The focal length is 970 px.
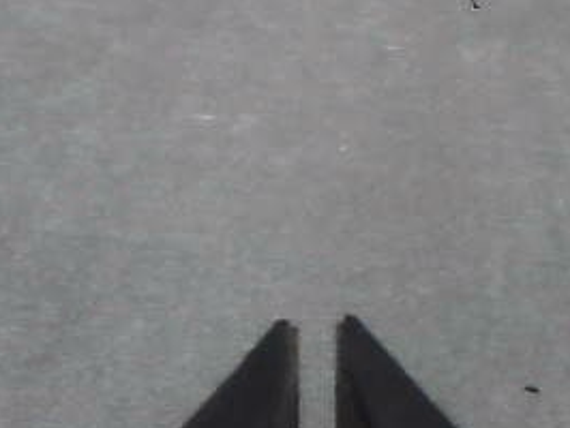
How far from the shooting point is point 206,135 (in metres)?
0.371

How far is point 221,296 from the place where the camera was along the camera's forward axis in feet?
0.996

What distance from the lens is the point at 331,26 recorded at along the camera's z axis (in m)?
0.446

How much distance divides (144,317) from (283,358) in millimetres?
187

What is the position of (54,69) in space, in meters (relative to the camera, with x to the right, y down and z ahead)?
(-0.096, -0.060, 0.404)

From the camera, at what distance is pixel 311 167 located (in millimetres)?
358

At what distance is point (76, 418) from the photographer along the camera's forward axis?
266 mm

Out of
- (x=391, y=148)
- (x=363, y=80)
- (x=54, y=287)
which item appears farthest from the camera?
(x=363, y=80)

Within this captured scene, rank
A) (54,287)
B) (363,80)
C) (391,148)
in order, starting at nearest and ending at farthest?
1. (54,287)
2. (391,148)
3. (363,80)

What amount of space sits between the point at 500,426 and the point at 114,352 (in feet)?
0.359

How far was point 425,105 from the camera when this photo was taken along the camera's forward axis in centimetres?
39.6

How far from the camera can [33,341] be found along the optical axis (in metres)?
0.287

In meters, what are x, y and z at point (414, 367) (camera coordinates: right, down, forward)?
(0.038, 0.044, 0.286)

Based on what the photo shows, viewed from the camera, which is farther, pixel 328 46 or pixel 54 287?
pixel 328 46

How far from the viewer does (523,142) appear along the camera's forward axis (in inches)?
14.89

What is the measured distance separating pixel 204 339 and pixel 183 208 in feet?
0.202

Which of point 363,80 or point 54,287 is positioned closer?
point 54,287

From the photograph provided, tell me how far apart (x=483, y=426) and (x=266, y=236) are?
96 mm

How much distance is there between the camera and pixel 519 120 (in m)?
0.391

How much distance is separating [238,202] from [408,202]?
0.060 meters

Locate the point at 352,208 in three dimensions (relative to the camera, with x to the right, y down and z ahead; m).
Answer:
(0.024, -0.002, 0.341)

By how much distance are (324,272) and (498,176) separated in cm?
8.8
